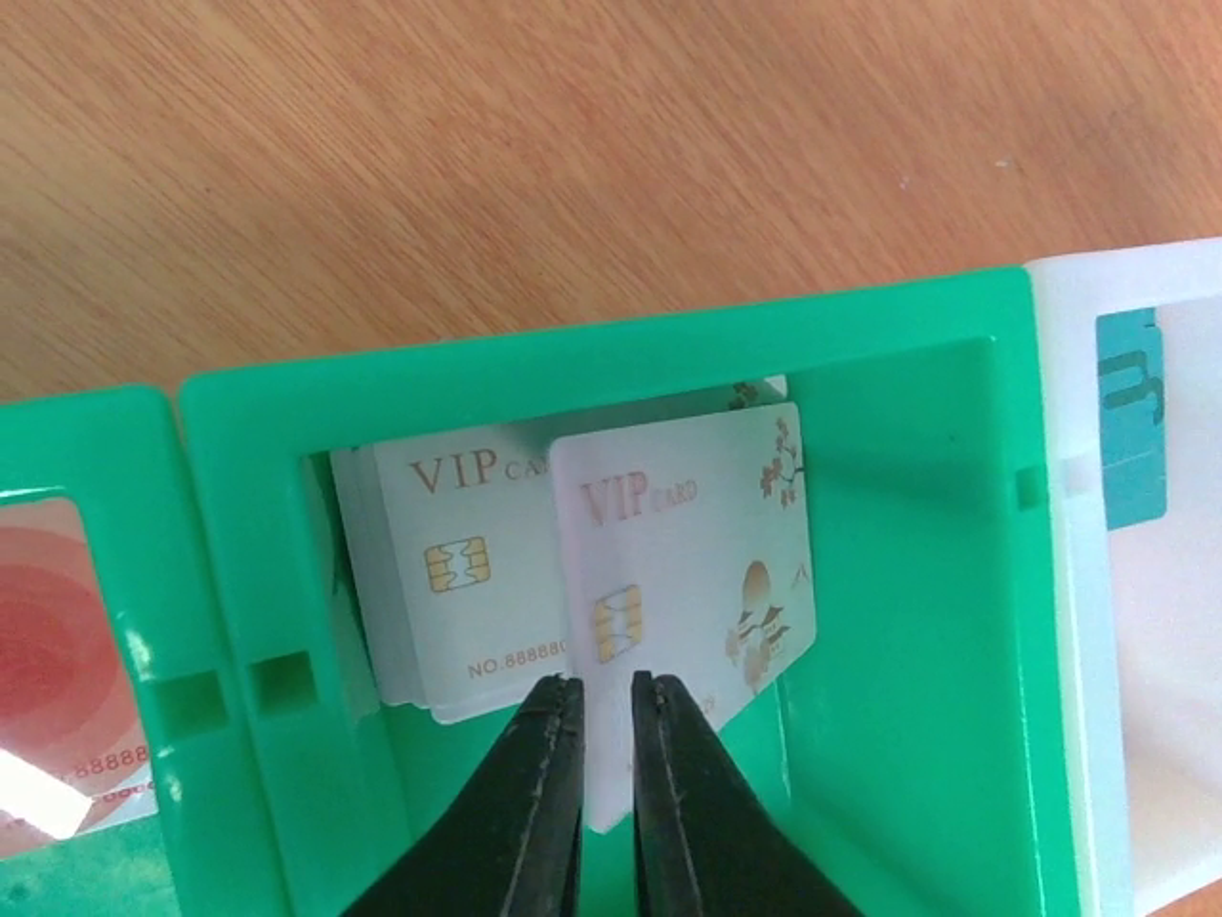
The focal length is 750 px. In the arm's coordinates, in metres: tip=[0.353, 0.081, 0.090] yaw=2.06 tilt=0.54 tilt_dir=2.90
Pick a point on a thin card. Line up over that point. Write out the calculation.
Thin card: at (684, 533)
Spot straight below the gripper: (510, 611)
Offset right in the picture ≈ 0.023 m
Offset up in the picture ≈ 0.018 m
Picture right, in the arm's axes = (cos(yaw), sin(yaw)) = (cos(2.06), sin(2.06)) = (-0.470, 0.883)
Picture up, in the arm's axes = (-sin(yaw), cos(yaw)) = (-0.883, -0.470)
Move = offset right × picture right + offset up × picture up = 0.023 × (-0.470, 0.883) + 0.018 × (-0.883, -0.470) = (-0.027, 0.012) m
Goal = tip + move = (0.353, 0.081) + (-0.027, 0.012) = (0.326, 0.093) m
Distance to move = √((-0.027)² + 0.012²) = 0.030 m
Lined up before the move (within 0.02 m)? 0.030 ≥ 0.02, so no
